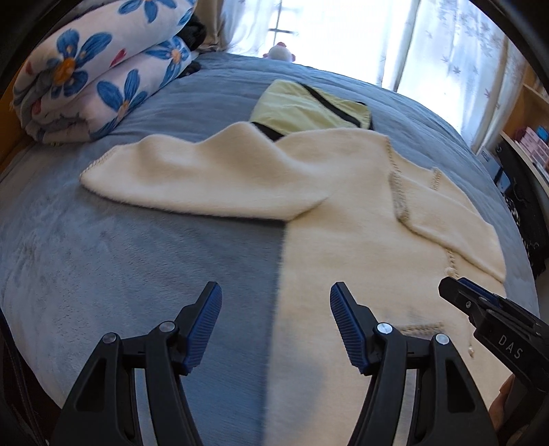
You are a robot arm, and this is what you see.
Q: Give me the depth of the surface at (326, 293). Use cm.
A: 21.2 cm
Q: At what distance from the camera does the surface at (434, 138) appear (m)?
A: 0.591 m
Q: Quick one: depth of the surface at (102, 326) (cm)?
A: 15.3 cm
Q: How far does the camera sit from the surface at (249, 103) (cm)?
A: 48.2 cm
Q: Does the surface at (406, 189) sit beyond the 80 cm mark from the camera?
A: no
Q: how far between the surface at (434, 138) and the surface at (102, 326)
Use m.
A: 1.042 m
